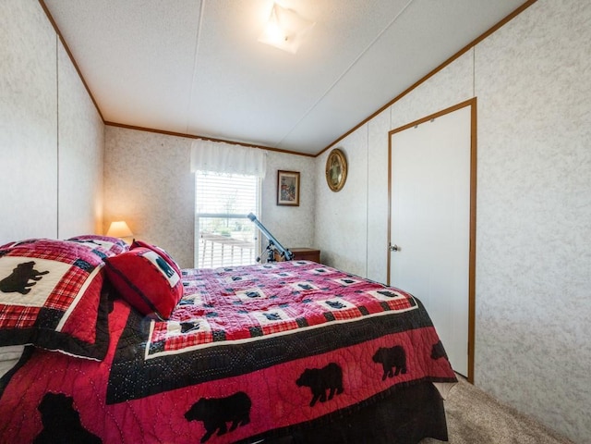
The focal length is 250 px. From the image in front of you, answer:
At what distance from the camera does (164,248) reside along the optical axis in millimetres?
3225

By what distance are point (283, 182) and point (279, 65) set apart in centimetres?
198

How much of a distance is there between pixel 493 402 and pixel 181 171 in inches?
149

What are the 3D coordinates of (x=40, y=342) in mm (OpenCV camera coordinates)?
(-739, 349, 721)

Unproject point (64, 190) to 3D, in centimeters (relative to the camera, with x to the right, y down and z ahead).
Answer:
(-167, -23, 180)

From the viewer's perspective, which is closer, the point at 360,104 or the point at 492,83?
the point at 492,83

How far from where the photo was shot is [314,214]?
4262mm

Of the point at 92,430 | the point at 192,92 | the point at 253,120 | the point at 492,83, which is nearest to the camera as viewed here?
the point at 92,430

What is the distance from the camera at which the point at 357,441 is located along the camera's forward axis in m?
1.11

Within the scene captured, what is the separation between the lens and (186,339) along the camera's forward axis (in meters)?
0.96

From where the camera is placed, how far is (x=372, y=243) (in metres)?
2.97

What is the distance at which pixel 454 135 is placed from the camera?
2.08 m

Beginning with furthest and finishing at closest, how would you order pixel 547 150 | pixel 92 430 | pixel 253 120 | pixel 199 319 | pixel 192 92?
pixel 253 120 → pixel 192 92 → pixel 547 150 → pixel 199 319 → pixel 92 430

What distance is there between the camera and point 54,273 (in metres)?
0.86

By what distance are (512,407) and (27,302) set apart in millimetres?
2628

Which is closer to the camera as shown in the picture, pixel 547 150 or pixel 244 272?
pixel 547 150

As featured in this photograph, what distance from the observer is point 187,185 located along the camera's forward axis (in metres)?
3.34

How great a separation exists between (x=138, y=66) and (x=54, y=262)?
6.05ft

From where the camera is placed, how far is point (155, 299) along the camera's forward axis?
3.76 feet

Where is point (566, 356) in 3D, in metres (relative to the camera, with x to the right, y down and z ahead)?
(1.56, 0.77, 1.44)

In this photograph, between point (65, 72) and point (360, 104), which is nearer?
point (65, 72)

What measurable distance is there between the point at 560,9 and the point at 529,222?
126 cm

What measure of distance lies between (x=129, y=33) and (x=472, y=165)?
2663 millimetres
